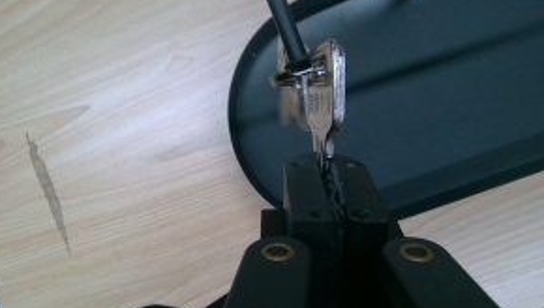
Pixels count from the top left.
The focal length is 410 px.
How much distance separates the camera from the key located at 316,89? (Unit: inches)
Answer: 4.8
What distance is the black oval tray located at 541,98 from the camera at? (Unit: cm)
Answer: 27.3
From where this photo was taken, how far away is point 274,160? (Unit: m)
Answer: 0.291
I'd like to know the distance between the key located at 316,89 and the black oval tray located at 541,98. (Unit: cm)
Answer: 22.8
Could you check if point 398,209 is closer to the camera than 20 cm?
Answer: no
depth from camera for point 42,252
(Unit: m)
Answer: 0.307
